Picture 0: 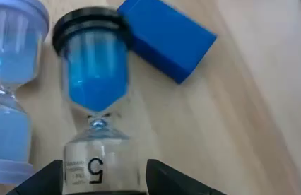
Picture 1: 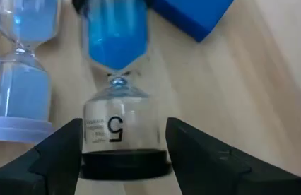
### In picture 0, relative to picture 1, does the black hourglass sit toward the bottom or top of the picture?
Bottom.

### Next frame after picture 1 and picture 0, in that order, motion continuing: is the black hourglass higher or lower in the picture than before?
Lower.

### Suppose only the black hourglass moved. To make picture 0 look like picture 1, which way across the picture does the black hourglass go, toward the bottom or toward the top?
Toward the top.

